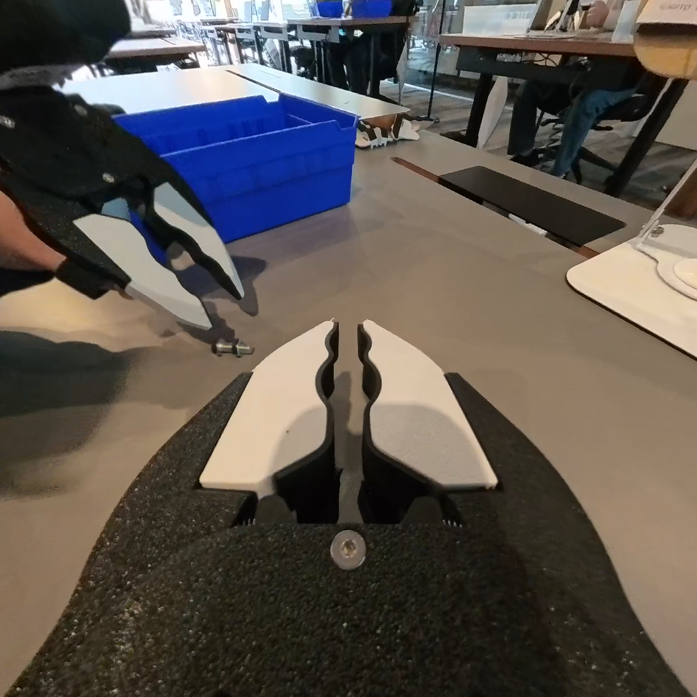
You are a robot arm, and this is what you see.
How far are the point at (204, 426) and the point at (646, 90) from each other? [inches]
About 98.5 inches.
So how far is the point at (338, 434) from the point at (100, 529)? [inches]
About 5.7 inches.
does the camera sit more than 70 inches from the point at (316, 98)
No.
How far away does the point at (585, 71) sit from the point where this was shot? [inches]
About 47.4 inches.
